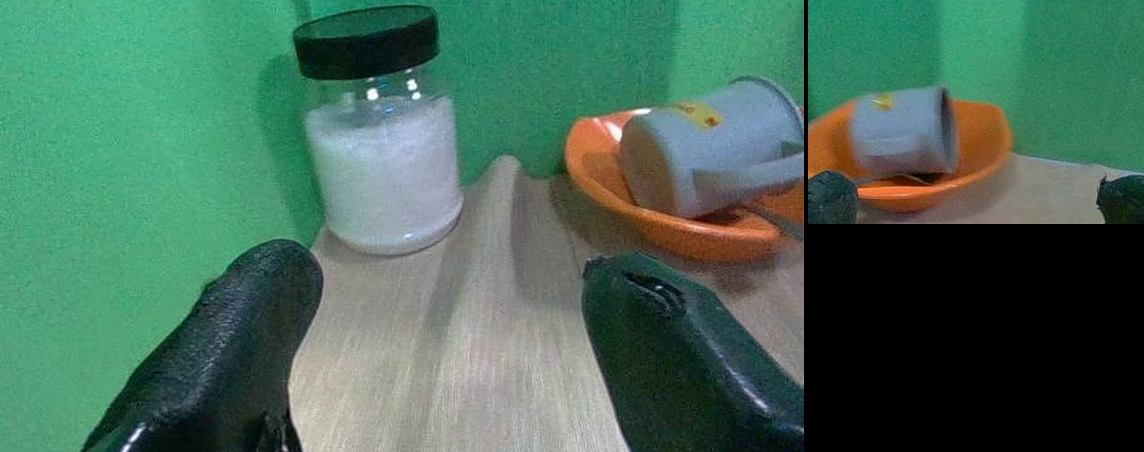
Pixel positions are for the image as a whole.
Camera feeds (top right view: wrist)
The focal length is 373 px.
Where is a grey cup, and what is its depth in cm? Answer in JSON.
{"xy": [900, 132], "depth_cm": 30.1}
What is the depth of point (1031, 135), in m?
0.36
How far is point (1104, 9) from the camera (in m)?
0.29
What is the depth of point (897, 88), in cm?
39.6
